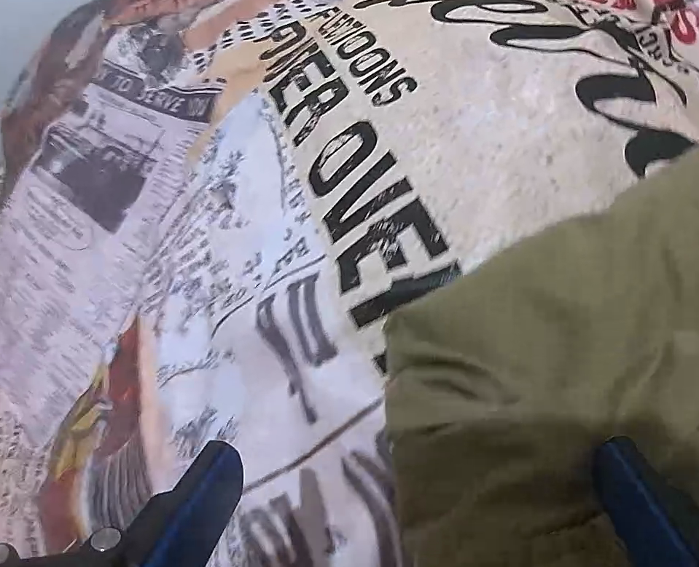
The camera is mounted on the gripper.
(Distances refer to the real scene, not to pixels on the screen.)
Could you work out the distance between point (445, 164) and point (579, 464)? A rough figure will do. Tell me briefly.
Around 119mm, point to point.
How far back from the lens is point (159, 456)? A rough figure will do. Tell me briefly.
Maybe 217mm.
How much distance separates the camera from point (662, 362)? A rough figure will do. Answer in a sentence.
I'd say 107mm.
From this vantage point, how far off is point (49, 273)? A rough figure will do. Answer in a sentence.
The depth is 324mm.
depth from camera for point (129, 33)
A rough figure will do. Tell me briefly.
Estimated at 386mm.
